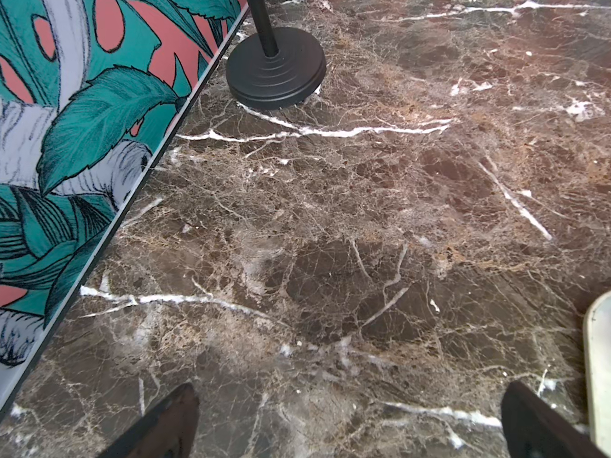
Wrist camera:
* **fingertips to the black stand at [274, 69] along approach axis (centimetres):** 30.7
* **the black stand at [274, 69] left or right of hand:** left
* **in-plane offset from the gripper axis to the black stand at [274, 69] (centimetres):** left: 7.3, up: 7.5
